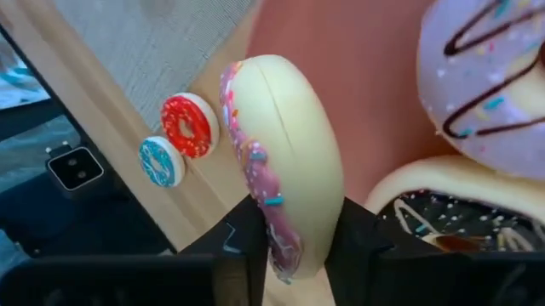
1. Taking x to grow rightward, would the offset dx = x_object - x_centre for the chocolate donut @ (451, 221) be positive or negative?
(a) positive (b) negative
a
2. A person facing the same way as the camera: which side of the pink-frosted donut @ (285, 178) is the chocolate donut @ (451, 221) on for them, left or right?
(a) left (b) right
b
